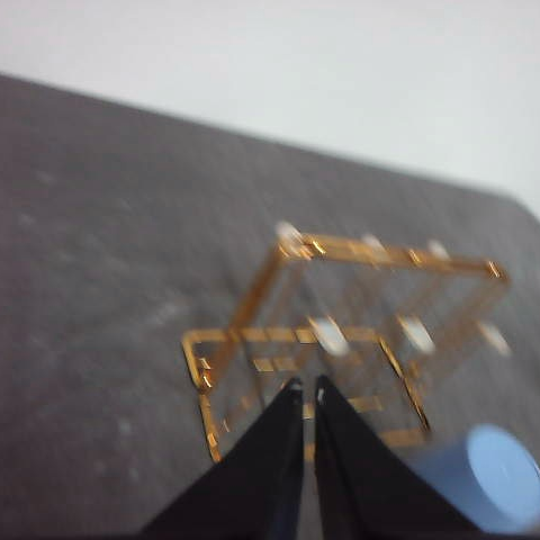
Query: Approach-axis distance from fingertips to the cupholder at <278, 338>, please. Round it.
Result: 0.35 meters
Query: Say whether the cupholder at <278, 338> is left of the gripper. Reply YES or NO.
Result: YES
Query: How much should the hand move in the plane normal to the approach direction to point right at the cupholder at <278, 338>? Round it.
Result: left by 0.03 meters, down by 0.17 meters
